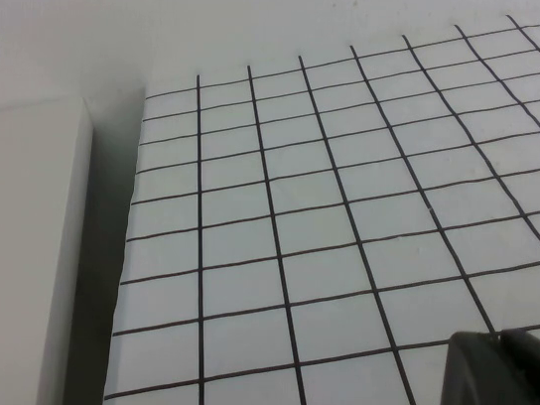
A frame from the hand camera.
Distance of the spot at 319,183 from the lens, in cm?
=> 42.1 centimetres
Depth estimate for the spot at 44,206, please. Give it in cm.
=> 45.6 centimetres
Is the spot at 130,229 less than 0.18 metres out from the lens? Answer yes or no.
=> no
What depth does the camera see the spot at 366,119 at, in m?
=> 0.478 metres
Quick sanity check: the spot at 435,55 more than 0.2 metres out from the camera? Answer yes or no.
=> yes
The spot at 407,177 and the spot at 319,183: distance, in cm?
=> 6.0 centimetres
